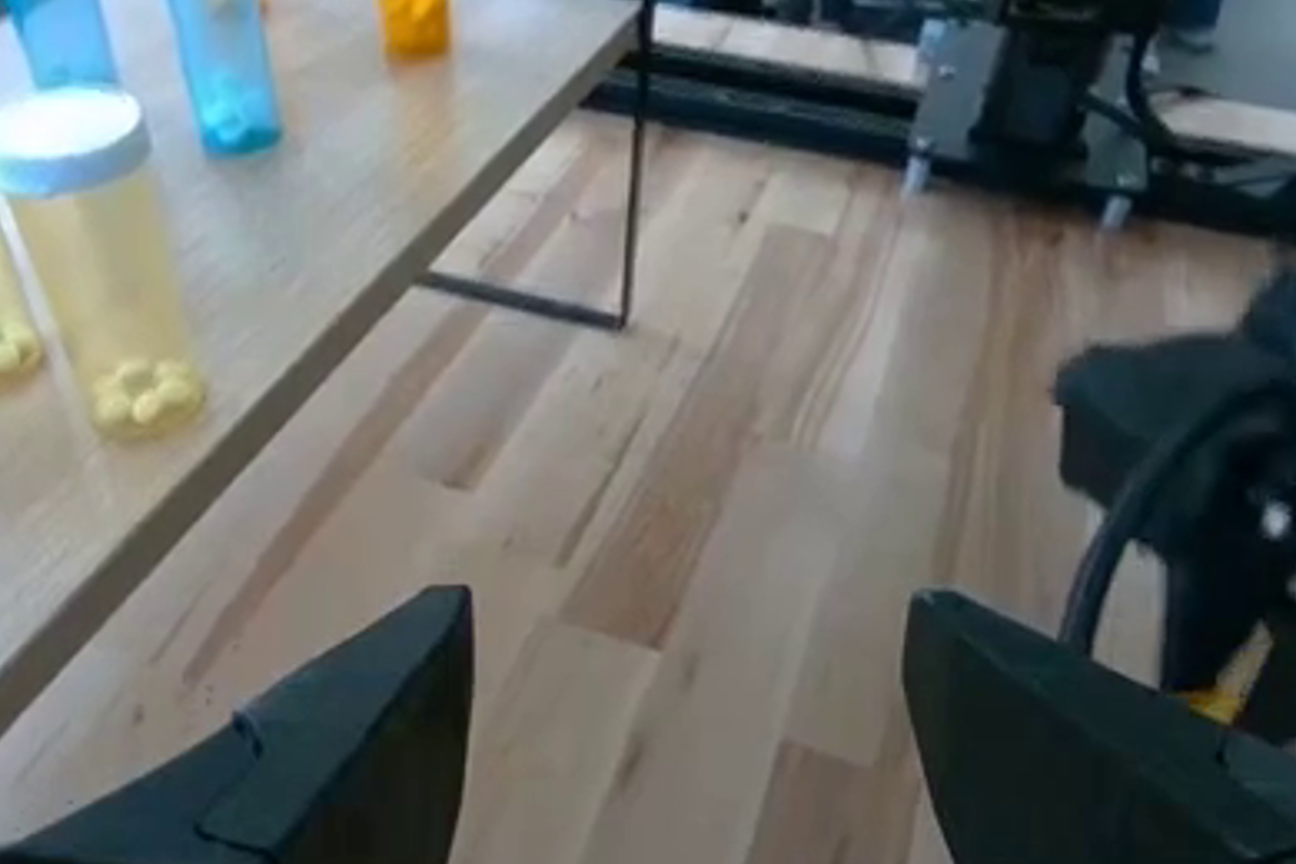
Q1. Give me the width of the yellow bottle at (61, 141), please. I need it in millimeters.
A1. about 24mm

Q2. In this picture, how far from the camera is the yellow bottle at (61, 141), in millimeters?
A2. about 176mm

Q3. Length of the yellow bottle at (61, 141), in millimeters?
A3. about 65mm

